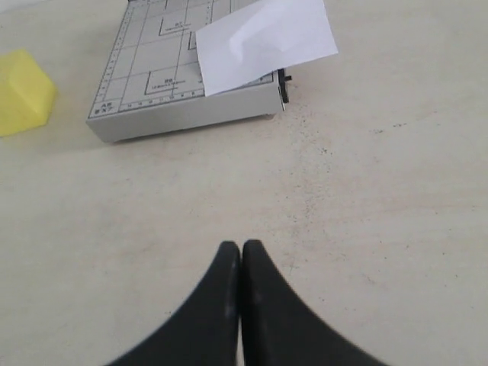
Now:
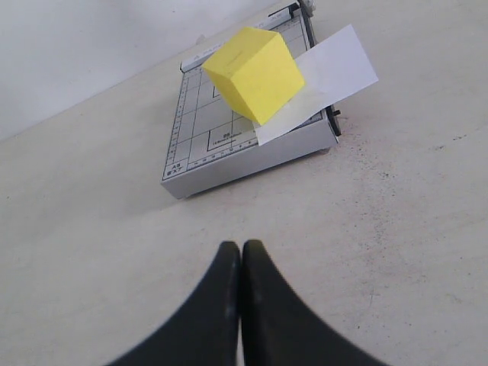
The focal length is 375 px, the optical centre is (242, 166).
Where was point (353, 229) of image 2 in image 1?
[284, 200]
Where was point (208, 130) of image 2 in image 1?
[148, 71]
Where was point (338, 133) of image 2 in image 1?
[286, 100]
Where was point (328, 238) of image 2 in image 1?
[258, 205]
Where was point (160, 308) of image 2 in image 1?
[69, 256]
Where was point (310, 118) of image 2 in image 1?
[261, 78]
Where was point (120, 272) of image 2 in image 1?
[27, 212]
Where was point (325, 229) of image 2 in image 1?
[257, 197]
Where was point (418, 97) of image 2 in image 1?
[369, 78]
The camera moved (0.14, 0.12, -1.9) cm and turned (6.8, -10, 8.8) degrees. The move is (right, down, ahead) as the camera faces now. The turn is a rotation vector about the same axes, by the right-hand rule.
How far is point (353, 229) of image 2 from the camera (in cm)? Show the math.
Same point in image 1: (284, 200)
Lens distortion: small
Corrected for the turn = (284, 200) rotated by (-6.8, 10, -8.8) degrees = (362, 235)
Parallax in x = 362 − 353 = 9 px, too small to triangulate
Depth ≈ 28.7 cm
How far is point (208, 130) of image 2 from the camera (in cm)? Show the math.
Same point in image 1: (148, 71)
Lens distortion: small
Corrected for the turn = (148, 71) rotated by (-6.8, 10, -8.8) degrees = (207, 129)
Parallax in x = 207 − 208 = -1 px, too small to triangulate
Depth ≈ 40.1 cm
